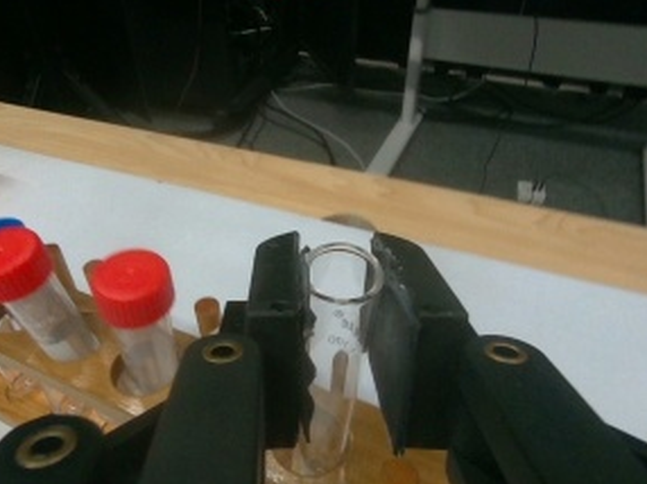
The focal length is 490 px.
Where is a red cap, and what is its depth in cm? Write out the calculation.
Pixel: (132, 286)
Opposite edges: (95, 301), (170, 276)
Span in the image = √((170 − 95)² + (301 − 276)²) = 79 px
Physical span ≈ 2.0 cm
Distance from the camera = focal length × physical span / span in the image = 490 × 2.0 / 79 = 12.4 cm
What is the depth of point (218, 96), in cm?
162.6
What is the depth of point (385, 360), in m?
0.09
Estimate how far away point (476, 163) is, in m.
1.54
